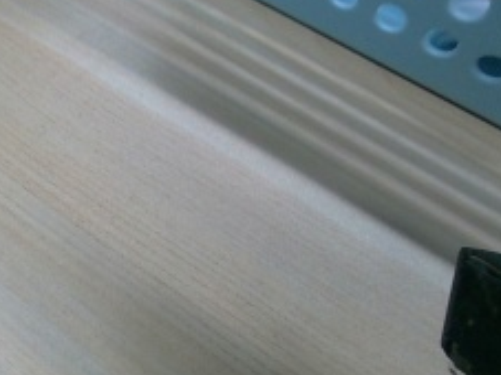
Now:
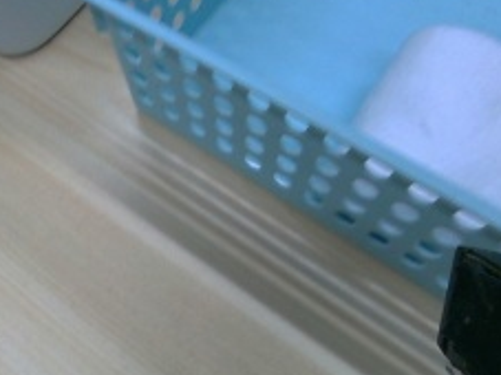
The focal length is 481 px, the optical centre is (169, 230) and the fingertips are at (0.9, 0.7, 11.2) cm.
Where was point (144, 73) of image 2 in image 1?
out of view
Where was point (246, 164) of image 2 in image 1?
[329, 3]
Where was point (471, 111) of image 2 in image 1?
out of view
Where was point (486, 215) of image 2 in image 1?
out of view
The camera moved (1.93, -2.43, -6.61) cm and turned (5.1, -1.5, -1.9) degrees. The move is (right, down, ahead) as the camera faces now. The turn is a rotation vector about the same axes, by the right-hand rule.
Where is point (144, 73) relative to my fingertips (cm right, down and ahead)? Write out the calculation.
In image 1: out of view, so can't triangulate
Estimated depth ≈ 20.2 cm
Right of the camera = (x - centre x) × depth / focal length = (144 - 169) × 20.2 / 481 = -1.0 cm
Down from the camera = (y - centre y) × depth / focal length = (73 - 230) × 20.2 / 481 = -6.6 cm
From the fingertips = (right, down, depth) - fingertips = (-1.0, -6.6, 20.2) - (0.9, 0.7, 11.2) = (-1.9, -7.3, 9.0) cm
Between the fingers? no
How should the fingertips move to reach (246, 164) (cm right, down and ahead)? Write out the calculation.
In image 1: (329, 3)
Lens distortion: small
Corrected for the turn = (329, 3) rotated by (-5.1, 1.5, 1.9) degrees = (344, 57)
Parallax in y = 57 - 164 = -107 px
Pixels from centre = 57 - 230 = -173 px
Depth = (focal length × move down - pixels from centre × move ahead) / parallax = (481 × (-2.43) - (-173) × (-6.61)) / (-107) = (-1168.83 - 1143.53) / (-107) = -2312.36 / (-107) = 21.6 cm
Right of the camera = (x - centre x) × depth / focal length = (246 - 169) × 21.6 / 481 = 3.5 cm
Down from the camera = (y - centre y) × depth / focal length = (164 - 230) × 21.6 / 481 = -3.0 cm
From the fingertips = (right, down, depth) - fingertips = (3.5, -3.0, 21.6) - (0.9, 0.7, 11.2) = (2.6, -3.7, 10.4) cm
Between the fingers? no
